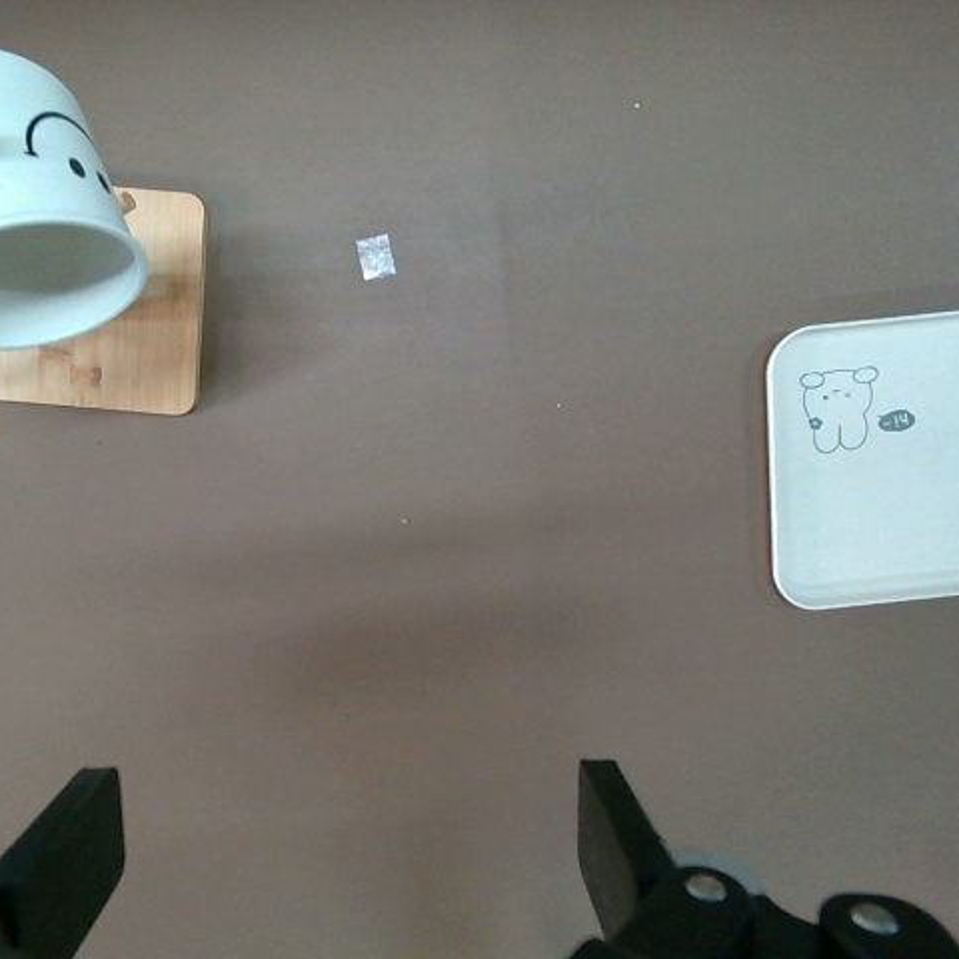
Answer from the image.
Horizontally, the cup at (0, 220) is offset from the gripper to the left.
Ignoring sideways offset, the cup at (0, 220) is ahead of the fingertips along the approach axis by 126 mm.
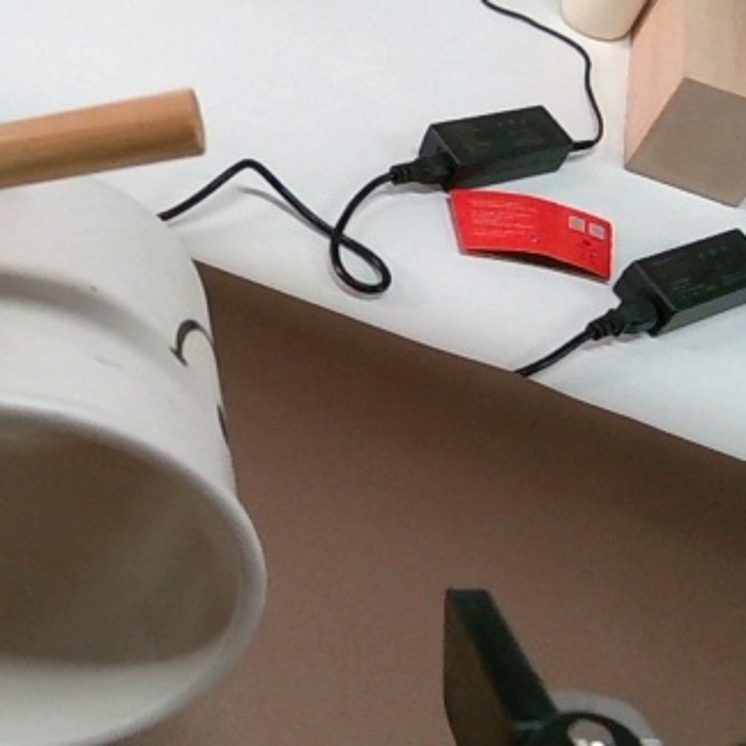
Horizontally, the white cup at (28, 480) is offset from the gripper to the left.
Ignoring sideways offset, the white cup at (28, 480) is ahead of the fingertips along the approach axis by 44 mm.
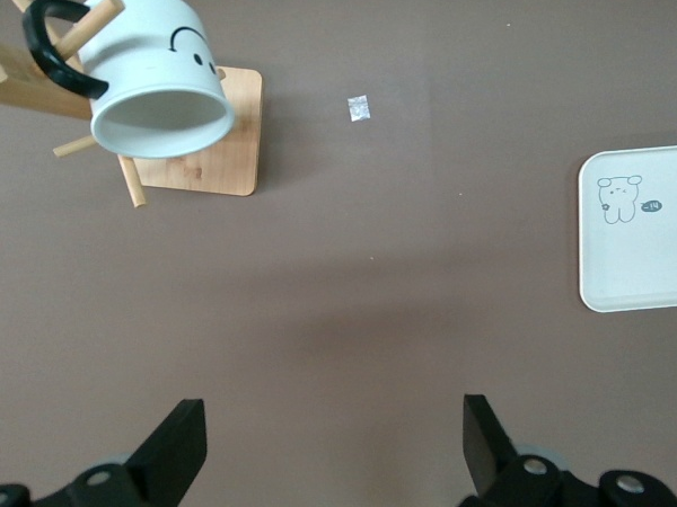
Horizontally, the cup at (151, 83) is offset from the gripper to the left.
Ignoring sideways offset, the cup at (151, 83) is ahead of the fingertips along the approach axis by 124 mm.
